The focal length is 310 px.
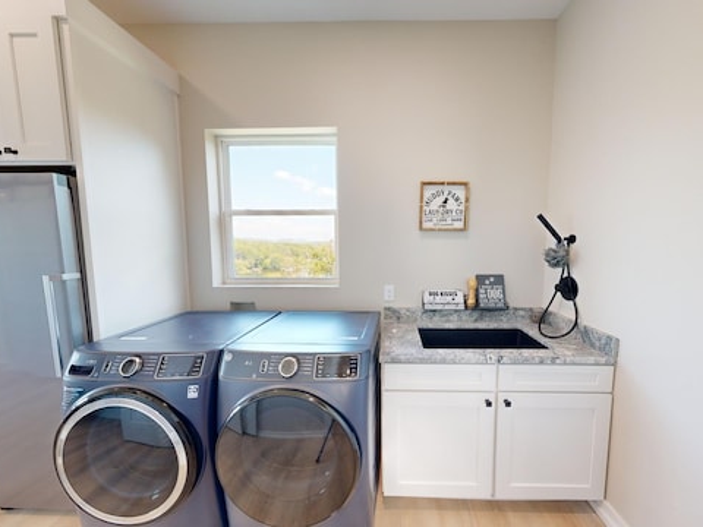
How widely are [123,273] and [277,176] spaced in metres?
1.10

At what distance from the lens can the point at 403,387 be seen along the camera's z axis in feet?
4.95

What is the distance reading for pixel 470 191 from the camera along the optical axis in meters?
1.96

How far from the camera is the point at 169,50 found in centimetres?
218

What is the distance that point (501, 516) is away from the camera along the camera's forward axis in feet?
4.89

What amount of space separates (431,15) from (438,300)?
1.81 metres

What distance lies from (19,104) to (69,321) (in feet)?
3.31

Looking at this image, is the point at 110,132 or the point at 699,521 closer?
the point at 699,521

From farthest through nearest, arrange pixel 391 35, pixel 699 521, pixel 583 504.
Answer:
pixel 391 35, pixel 583 504, pixel 699 521

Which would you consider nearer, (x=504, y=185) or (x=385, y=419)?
(x=385, y=419)

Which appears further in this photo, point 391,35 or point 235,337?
point 391,35

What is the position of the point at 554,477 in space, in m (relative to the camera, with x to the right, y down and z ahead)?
(1.04, 1.09, 1.42)

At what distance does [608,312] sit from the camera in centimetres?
137

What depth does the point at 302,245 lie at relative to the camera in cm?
234

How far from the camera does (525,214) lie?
1.92 metres

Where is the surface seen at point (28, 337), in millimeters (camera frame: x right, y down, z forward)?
(-1494, 349, 1656)

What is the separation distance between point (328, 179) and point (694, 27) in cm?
192

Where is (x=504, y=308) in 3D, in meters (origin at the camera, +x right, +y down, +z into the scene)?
(1.06, 0.30, 1.94)

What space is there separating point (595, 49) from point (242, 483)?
2.68 m

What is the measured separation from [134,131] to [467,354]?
7.22 ft

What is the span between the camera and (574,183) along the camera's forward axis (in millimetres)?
1606

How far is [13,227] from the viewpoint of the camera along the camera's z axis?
160 centimetres

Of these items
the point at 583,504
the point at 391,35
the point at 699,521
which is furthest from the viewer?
the point at 391,35
